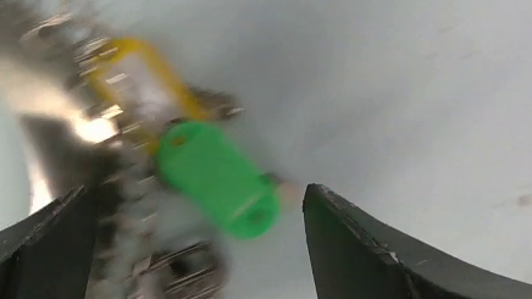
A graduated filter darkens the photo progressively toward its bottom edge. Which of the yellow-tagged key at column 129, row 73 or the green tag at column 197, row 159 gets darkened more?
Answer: the green tag
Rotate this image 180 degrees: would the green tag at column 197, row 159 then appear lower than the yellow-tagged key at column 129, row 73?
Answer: no
